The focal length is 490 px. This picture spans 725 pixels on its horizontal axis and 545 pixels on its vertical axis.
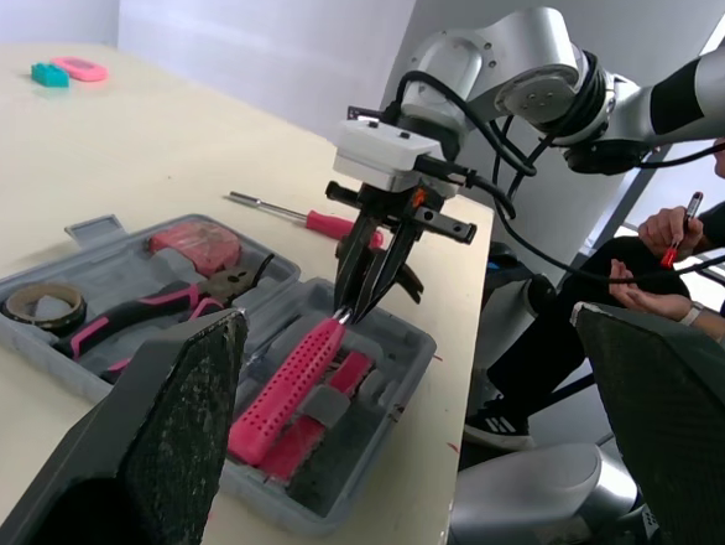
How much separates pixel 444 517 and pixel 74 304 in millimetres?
249

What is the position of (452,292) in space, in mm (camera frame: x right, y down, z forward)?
(90, 21, 488)

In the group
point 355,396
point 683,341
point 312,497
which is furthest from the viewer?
point 355,396

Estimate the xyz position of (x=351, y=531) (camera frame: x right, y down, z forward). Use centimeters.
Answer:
(-0.5, 13.0, 24.1)

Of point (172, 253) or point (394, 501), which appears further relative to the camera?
point (172, 253)

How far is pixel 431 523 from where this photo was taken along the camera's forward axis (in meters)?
0.260

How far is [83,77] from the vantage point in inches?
26.25

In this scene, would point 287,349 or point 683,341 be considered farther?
point 287,349

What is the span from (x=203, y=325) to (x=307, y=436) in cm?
19.7

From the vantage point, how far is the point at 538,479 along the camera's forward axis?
41.9 centimetres

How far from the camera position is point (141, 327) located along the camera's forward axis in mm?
301

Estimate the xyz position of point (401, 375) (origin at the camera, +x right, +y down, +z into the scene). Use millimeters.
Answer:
(27, 72, 336)

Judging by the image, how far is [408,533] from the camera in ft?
0.823

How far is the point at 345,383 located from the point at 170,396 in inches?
9.79

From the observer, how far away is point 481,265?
1.853 ft

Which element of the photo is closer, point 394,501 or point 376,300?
point 394,501

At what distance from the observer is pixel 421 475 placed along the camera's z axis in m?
0.286

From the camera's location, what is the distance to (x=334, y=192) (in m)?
0.351

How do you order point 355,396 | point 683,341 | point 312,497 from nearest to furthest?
point 683,341 < point 312,497 < point 355,396

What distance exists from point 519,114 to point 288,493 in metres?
0.296

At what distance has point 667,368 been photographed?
0.072 meters

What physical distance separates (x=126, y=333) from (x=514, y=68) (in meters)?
0.293

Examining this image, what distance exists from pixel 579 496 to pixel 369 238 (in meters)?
0.272
